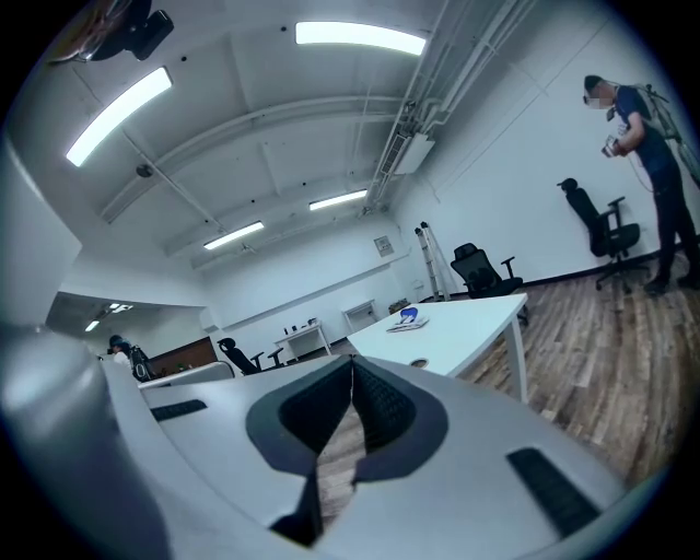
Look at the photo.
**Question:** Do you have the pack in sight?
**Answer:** yes

